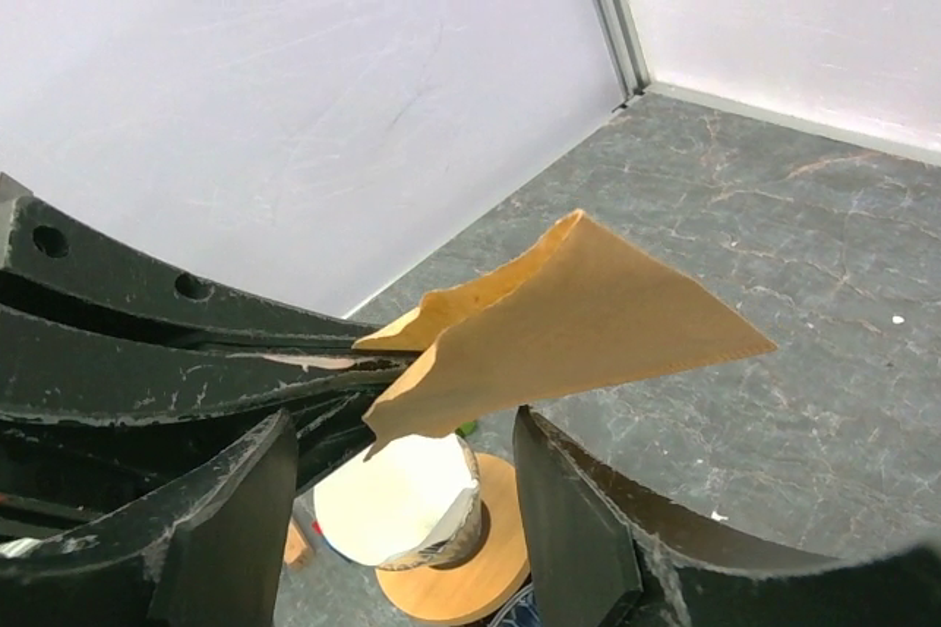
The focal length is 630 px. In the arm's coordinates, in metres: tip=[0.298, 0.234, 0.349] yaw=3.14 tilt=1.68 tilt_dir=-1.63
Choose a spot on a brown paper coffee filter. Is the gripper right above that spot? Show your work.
Brown paper coffee filter: pixel (584, 318)
Going straight down, the gripper lands: below the picture
Error right in the picture ≈ 0.048 m
Error up in the picture ≈ -0.001 m
Picture right, in the arm's axes = (cos(yaw), sin(yaw)) = (cos(3.14), sin(3.14)) = (-1.000, 0.002)
Picture up, in the arm's axes = (-sin(yaw), cos(yaw)) = (-0.002, -1.000)
Move = error right * picture right + error up * picture up = 0.048 * (-1.000, 0.002) + (-0.001) * (-0.002, -1.000) = (-0.048, 0.001) m
New position = tip + move = (0.298, 0.234) + (-0.048, 0.001) = (0.250, 0.235) m
Distance to move = sqrt((-0.048)^2 + 0.001^2) = 0.048 m
Lined up (within 0.02 m)? 0.048 >= 0.02, so no
